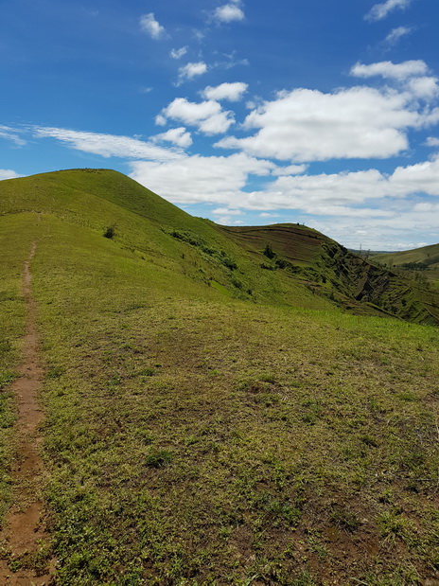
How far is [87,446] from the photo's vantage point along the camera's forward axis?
31.8 ft

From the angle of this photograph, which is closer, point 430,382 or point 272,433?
point 272,433

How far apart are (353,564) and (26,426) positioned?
10.3m

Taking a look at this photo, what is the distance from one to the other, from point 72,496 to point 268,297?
6316 centimetres

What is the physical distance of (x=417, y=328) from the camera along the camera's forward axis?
23419 mm

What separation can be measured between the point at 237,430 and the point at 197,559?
4182 millimetres

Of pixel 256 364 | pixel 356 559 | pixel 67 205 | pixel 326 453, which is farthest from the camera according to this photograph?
pixel 67 205

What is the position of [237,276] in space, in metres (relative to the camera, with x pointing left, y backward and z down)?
(-3.96, -70.43, -3.62)

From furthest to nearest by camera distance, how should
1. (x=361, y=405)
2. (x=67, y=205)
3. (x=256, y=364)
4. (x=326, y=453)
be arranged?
(x=67, y=205) → (x=256, y=364) → (x=361, y=405) → (x=326, y=453)

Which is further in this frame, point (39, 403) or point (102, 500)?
point (39, 403)

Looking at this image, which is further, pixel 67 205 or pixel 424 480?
pixel 67 205

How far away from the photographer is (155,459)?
9072mm

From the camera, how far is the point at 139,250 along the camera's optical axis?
50.3 meters

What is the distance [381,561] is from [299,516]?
5.86 ft

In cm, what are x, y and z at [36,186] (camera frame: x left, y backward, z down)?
(3969, -6753, -2316)

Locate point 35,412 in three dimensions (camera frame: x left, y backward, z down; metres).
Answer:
(6.75, -11.44, 4.38)

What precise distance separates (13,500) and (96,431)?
2816 millimetres

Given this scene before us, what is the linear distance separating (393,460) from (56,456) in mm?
9963

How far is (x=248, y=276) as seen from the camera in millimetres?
76297

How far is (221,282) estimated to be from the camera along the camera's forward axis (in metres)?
59.0

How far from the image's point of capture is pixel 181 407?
38.5 feet

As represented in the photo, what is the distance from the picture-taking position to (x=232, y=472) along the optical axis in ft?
28.6

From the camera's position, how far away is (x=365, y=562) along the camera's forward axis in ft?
21.4
